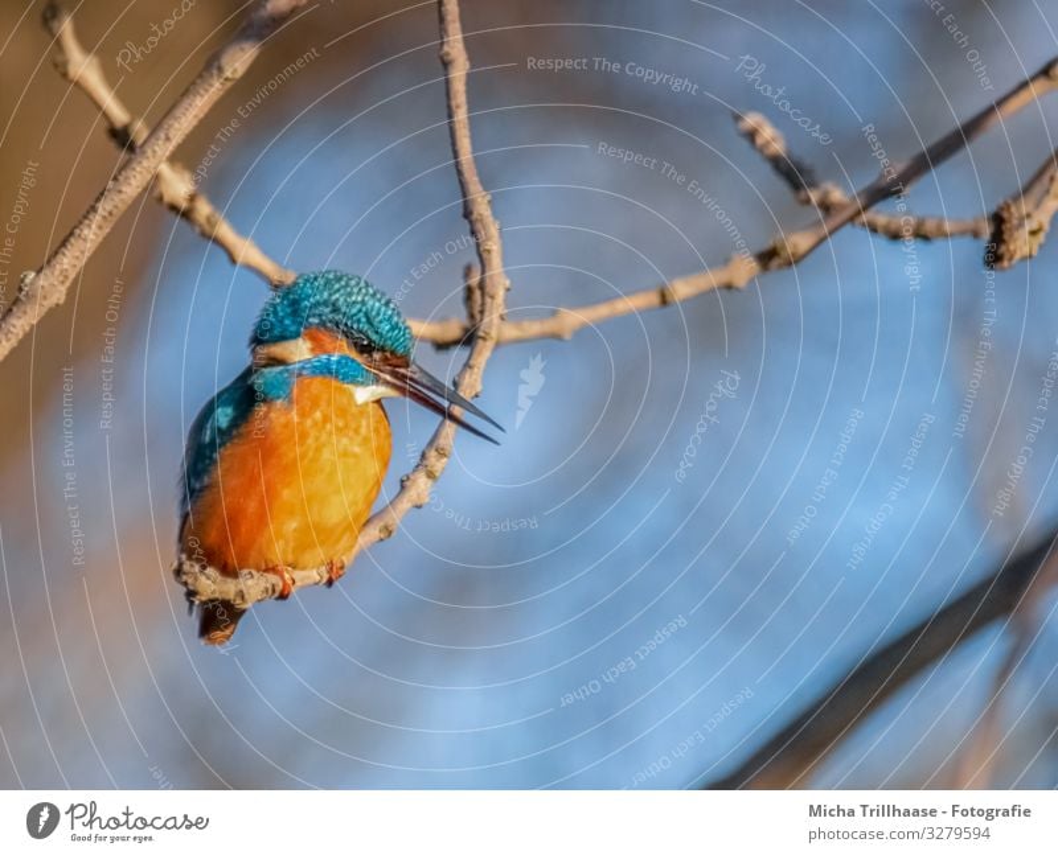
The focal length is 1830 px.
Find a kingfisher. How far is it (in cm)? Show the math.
Pixel: (300, 436)
Edges: (200, 637), (380, 291)
Size in the image = √((380 - 200)² + (637 - 291)²) = 390 px
Physical size ≈ 10.4 cm
Depth = focal length · physical size / size in the image = 1830 · 10.4 / 390 = 48.8 cm
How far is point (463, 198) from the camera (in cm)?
52.8
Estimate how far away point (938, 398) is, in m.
0.536
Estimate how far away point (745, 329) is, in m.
0.540
